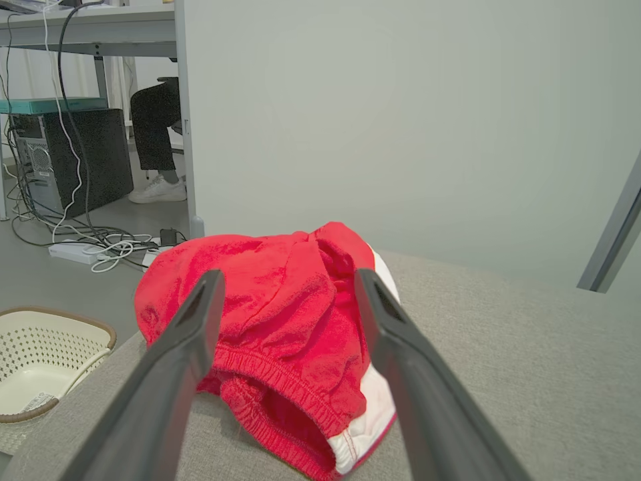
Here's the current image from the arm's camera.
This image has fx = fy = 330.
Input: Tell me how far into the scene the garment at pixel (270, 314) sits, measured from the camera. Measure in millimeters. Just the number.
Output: 225
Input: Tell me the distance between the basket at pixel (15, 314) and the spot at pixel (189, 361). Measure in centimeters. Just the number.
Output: 82.6
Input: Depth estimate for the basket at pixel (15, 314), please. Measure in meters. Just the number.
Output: 0.617
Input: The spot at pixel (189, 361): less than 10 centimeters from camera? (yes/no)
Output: yes
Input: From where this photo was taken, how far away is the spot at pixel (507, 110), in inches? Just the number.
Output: 26.0
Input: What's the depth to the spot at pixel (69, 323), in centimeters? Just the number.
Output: 62.6
